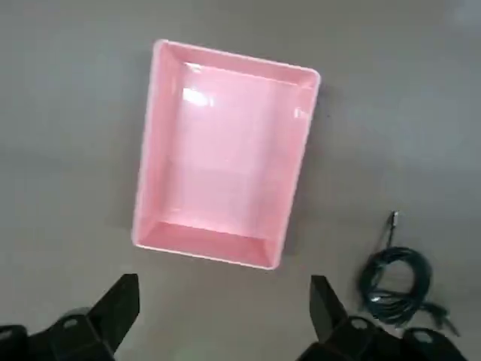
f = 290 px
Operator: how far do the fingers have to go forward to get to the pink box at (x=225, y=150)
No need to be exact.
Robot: ~0.39 metres.
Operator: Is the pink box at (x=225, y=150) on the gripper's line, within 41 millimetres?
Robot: No.
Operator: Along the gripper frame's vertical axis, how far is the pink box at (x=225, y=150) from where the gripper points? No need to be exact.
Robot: 0.06 metres up.
